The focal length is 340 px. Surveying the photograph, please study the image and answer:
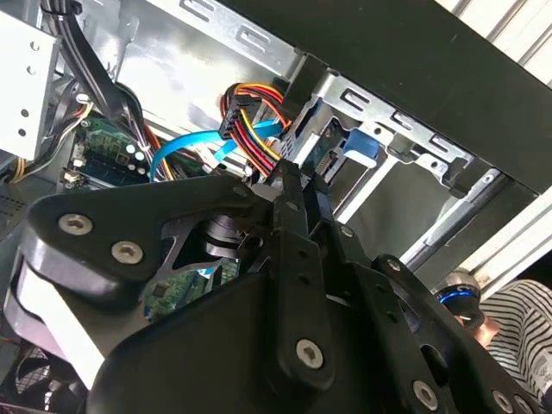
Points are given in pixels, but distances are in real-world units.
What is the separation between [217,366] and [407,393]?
36 millimetres

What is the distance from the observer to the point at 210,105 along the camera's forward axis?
0.311 meters

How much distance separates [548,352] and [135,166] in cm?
82.7

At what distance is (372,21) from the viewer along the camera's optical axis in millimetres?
119

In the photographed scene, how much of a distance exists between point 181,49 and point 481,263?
423mm

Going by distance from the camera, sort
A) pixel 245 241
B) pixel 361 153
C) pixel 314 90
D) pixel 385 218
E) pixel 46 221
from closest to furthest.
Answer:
pixel 46 221
pixel 245 241
pixel 314 90
pixel 361 153
pixel 385 218

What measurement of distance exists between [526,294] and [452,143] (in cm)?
75.5

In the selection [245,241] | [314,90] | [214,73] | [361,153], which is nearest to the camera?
[245,241]

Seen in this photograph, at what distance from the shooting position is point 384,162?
17.2 cm

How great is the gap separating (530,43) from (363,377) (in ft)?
1.122

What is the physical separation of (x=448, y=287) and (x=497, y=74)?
0.362m

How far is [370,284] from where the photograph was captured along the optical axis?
0.094 meters

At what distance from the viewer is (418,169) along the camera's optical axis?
0.240 meters

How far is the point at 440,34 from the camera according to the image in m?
0.121

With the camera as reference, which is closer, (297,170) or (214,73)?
(297,170)

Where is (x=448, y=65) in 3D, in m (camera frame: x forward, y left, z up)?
(0.128, -0.066, 0.053)

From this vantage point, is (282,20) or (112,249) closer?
(112,249)

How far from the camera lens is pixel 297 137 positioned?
0.652 ft

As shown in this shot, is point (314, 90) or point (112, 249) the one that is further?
point (314, 90)

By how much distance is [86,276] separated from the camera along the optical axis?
6.4 centimetres

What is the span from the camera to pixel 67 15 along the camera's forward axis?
0.151 metres

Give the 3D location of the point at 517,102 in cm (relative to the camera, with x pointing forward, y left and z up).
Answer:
(13.6, -9.8, 4.2)

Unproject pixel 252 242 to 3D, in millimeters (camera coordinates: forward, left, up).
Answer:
(111, 7, -12)
